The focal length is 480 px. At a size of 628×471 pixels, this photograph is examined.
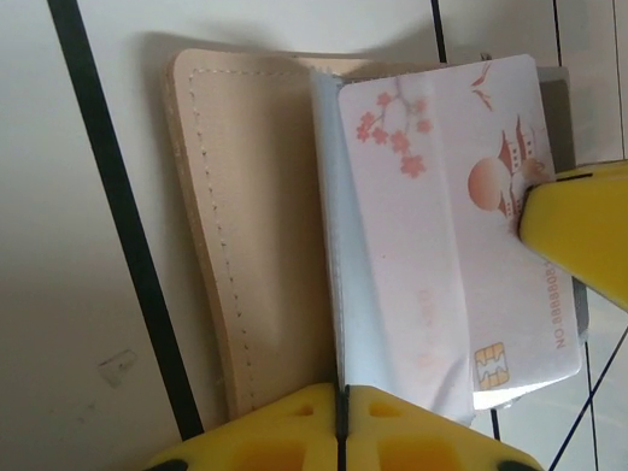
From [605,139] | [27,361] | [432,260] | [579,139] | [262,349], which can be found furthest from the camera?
[605,139]

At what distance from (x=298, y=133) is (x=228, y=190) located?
2.0cm

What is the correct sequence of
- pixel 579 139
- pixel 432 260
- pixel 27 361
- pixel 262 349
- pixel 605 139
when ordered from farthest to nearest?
pixel 605 139 → pixel 579 139 → pixel 432 260 → pixel 262 349 → pixel 27 361

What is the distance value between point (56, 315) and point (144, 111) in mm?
33

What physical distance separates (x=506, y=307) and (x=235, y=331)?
71 mm

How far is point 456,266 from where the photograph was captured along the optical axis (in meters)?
0.11

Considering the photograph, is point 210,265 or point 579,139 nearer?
point 210,265

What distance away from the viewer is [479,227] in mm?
114

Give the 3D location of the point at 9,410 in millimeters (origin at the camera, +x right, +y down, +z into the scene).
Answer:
(-39, 23, 63)

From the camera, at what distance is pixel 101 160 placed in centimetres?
7.1

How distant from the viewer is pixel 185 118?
78mm

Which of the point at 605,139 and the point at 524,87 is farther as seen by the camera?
the point at 605,139

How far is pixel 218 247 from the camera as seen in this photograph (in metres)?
0.08

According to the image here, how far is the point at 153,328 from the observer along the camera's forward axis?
0.08m

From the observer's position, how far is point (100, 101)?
7.0 centimetres

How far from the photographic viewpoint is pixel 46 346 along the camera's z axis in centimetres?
6.6

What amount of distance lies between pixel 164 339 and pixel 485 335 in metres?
0.08

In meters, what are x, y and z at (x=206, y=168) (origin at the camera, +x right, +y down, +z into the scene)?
(-0.018, -0.011, 0.082)

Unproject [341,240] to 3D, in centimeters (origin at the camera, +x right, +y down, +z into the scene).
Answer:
(0.6, 0.1, 9.5)

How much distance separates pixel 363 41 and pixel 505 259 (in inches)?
2.49

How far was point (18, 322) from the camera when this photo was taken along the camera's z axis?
0.06 meters
